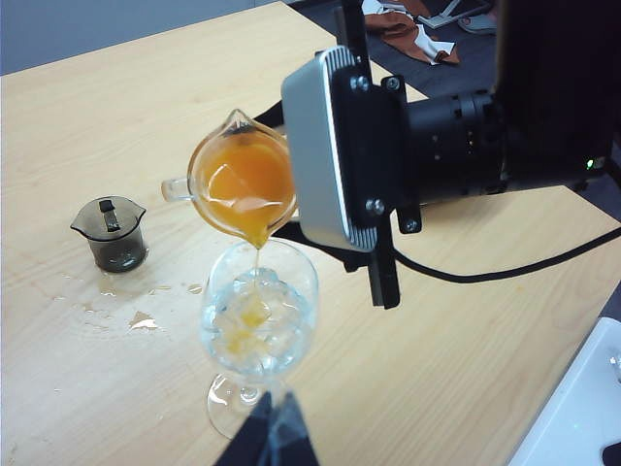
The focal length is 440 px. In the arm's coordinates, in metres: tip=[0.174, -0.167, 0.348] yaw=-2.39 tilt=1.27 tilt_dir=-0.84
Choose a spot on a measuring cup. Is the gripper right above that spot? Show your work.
Measuring cup: pixel (244, 185)
Where the gripper would land: below the picture
Error right in the picture ≈ -0.028 m
Error up in the picture ≈ 0.145 m
Picture right, in the arm's axes = (cos(yaw), sin(yaw)) = (cos(-2.39), sin(-2.39)) = (-0.731, -0.683)
Picture up, in the arm's axes = (-sin(yaw), cos(yaw)) = (0.683, -0.731)
Move = error right · picture right + error up · picture up = -0.028 · (-0.731, -0.683) + 0.145 · (0.683, -0.731) = (0.120, -0.087) m
New position = tip + move = (0.174, -0.167) + (0.120, -0.087) = (0.294, -0.254) m
Distance to move = √(0.120² + (-0.087)²) = 0.148 m
Lined up (within 0.02 m)? 0.148 ≥ 0.02, so no
